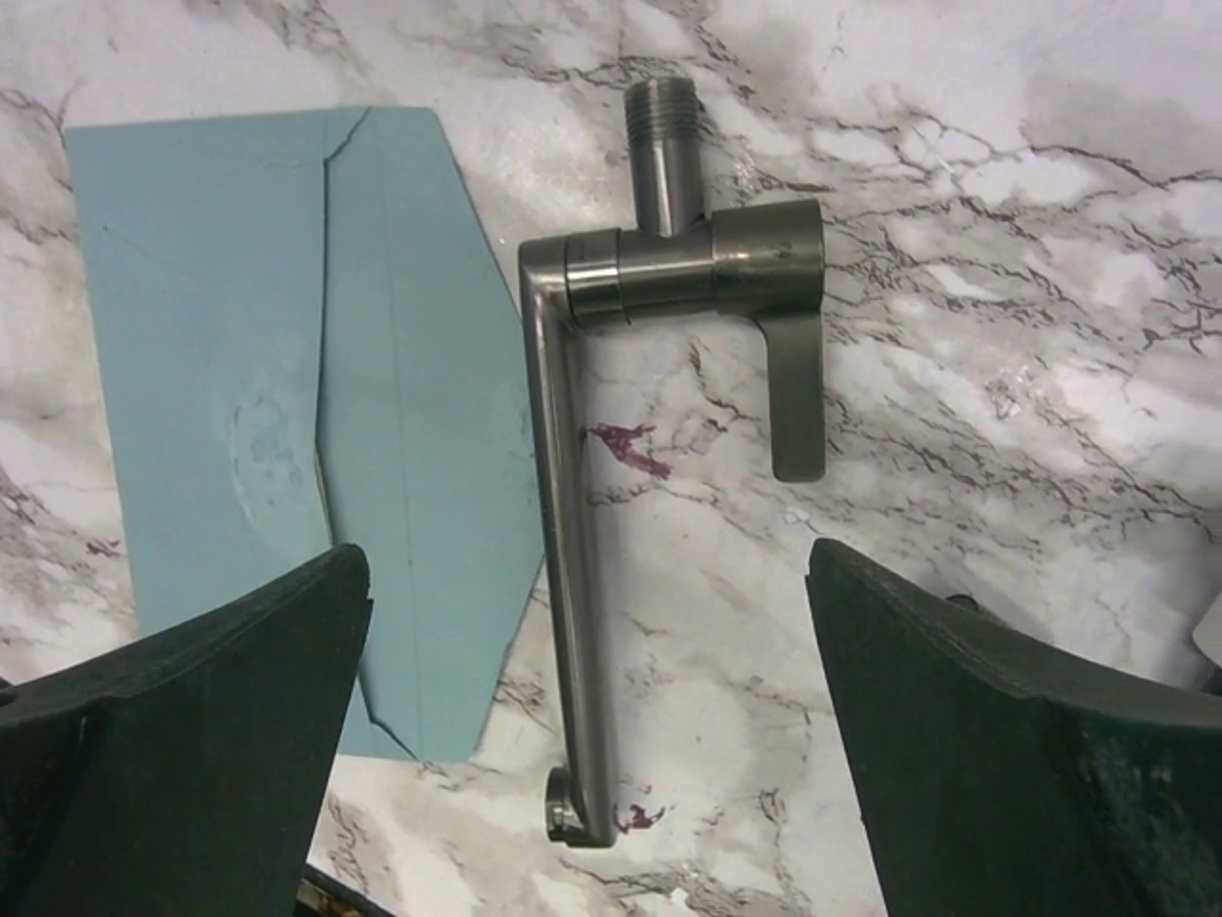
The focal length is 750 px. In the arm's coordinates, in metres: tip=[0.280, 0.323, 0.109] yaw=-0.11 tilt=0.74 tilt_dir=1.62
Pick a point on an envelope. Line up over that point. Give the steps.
Envelope: at (308, 329)
Going straight down, the gripper lands at: (643, 483)
Offset right in the picture ~ -0.109 m
Offset up in the picture ~ 0.052 m
Picture right, in the arm's axes = (cos(yaw), sin(yaw)) = (cos(-0.11), sin(-0.11)) = (0.994, -0.110)
Picture up, in the arm's axes = (-sin(yaw), cos(yaw)) = (0.110, 0.994)
Move = offset right * picture right + offset up * picture up = -0.109 * (0.994, -0.110) + 0.052 * (0.110, 0.994) = (-0.103, 0.064) m
Target = tip + move = (0.280, 0.323) + (-0.103, 0.064) = (0.177, 0.387) m
Distance to move = sqrt((-0.103)**2 + 0.064**2) = 0.121 m
Lined up before the move (within 0.02 m)? 0.121 >= 0.02, so no
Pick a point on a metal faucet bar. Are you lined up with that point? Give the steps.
Metal faucet bar: at (749, 262)
Going straight down, the gripper lands at: (643, 483)
Offset right in the picture ~ 0.033 m
Offset up in the picture ~ 0.065 m
Picture right, in the arm's axes = (cos(yaw), sin(yaw)) = (cos(-0.11), sin(-0.11)) = (0.994, -0.110)
Picture up, in the arm's axes = (-sin(yaw), cos(yaw)) = (0.110, 0.994)
Move = offset right * picture right + offset up * picture up = 0.033 * (0.994, -0.110) + 0.065 * (0.110, 0.994) = (0.040, 0.061) m
Target = tip + move = (0.280, 0.323) + (0.040, 0.061) = (0.320, 0.384) m
Distance to move = sqrt(0.040**2 + 0.061**2) = 0.073 m
Lined up (within 0.02 m)? 0.073 >= 0.02, so no
